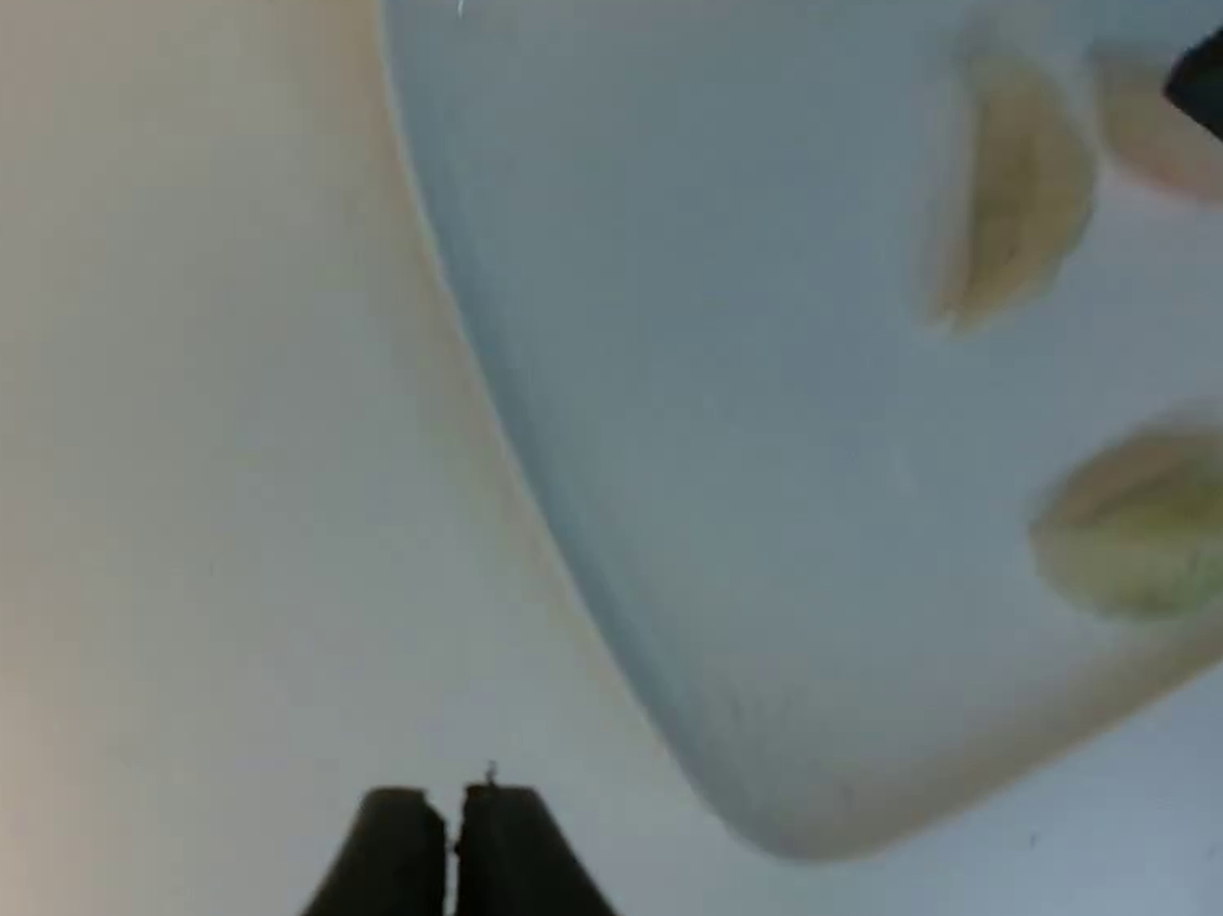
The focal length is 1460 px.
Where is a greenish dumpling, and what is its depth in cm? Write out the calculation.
Pixel: (1158, 522)
Opposite edges: (1097, 451), (1214, 598)
Size in pixels = sqrt((1214 - 1097)^2 + (598 - 451)^2) = 188 px
Real size: about 4.3 cm
Depth = focal length * real size / size in pixels = 1460 * 4.3 / 188 = 33.4 cm
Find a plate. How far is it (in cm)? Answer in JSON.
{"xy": [678, 414], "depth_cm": 33.3}
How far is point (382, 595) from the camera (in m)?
0.33
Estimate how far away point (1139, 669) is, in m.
0.36
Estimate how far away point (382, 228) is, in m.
0.32
